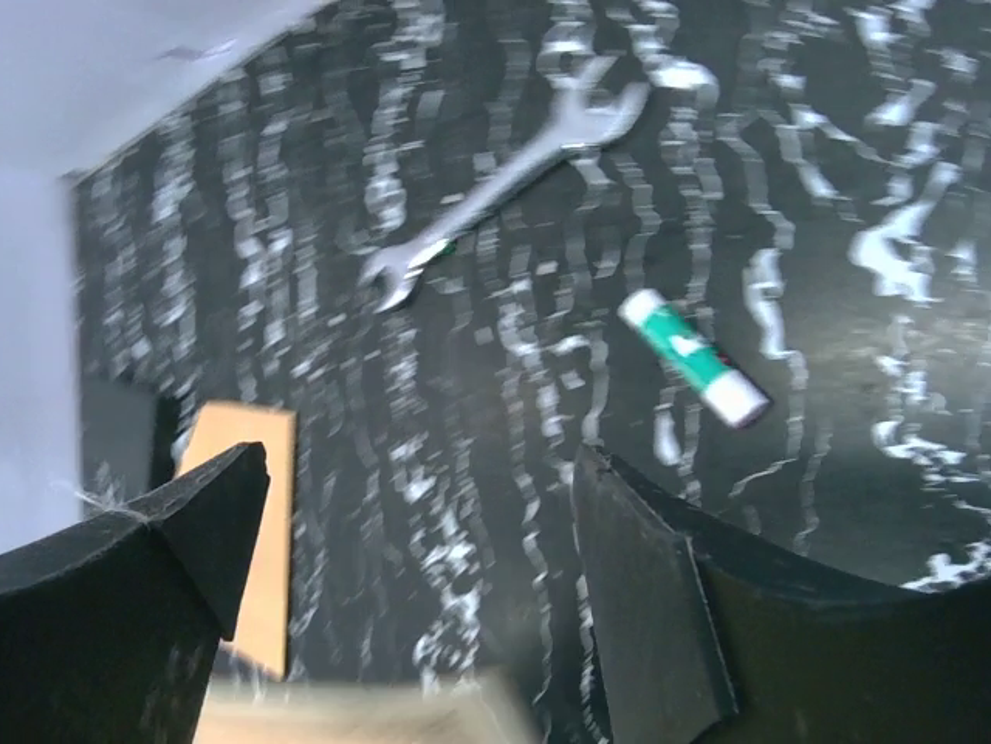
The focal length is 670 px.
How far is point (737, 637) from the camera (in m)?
0.065
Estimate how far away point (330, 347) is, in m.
0.522
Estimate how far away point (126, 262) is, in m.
0.753
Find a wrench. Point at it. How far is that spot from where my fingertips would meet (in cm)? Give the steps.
Where the fingertips would meet: pixel (414, 458), depth ≈ 14.9 cm
Wrench: pixel (582, 127), depth ≈ 37.8 cm
Forward = object depth - fingertip depth = 37.8 - 14.9 = 22.9 cm
Right of the fingertips ≈ 8.3 cm
Down from the fingertips ≈ -15.9 cm
Straight-line distance = sqrt(forward^2 + right^2 + down^2) = sqrt(22.9^2 + 8.3^2 + (-15.9)^2) = 29.1 cm
